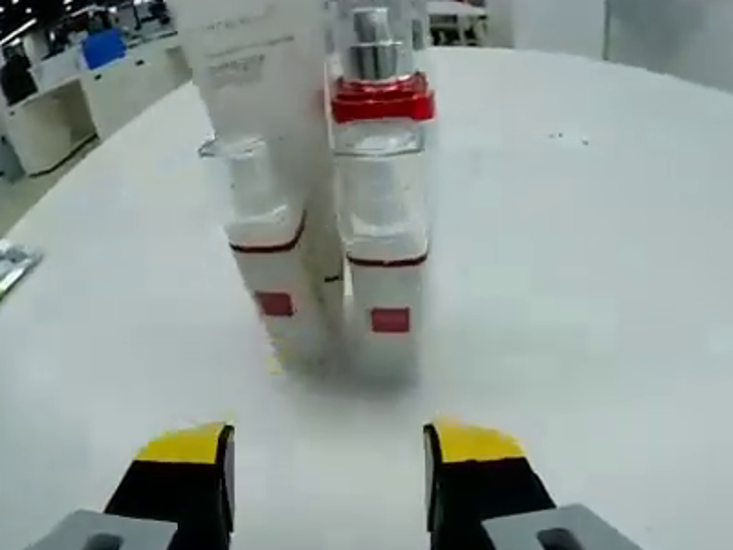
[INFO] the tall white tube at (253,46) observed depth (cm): 11.7
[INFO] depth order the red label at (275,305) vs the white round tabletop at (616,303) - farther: white round tabletop
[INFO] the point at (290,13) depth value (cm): 11.2
